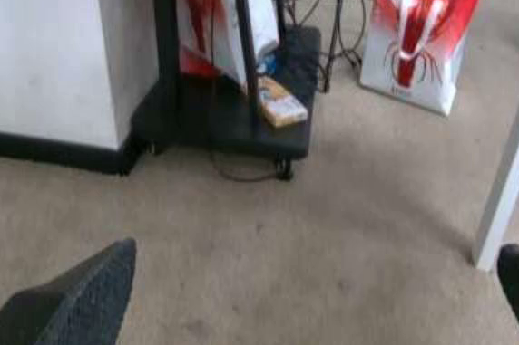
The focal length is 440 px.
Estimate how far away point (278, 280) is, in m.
0.823
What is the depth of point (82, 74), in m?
0.902
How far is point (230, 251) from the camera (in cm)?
86.4
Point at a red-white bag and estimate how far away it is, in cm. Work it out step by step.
Location: (425, 3)
Edges: (371, 18), (463, 41)
Apparent size = sqrt((463 - 371)**2 + (41 - 18)**2) = 95 px
True size ~ 26.6 cm
Depth = focal length * true size / apparent size = 440 * 26.6 / 95 = 123.2 cm
